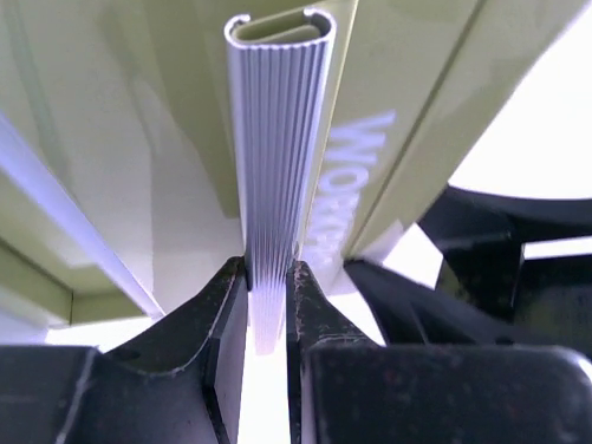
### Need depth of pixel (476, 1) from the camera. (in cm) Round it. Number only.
9

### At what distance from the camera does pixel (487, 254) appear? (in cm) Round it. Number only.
29

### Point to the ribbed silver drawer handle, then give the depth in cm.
(280, 142), 9 centimeters

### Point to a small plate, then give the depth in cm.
Not visible

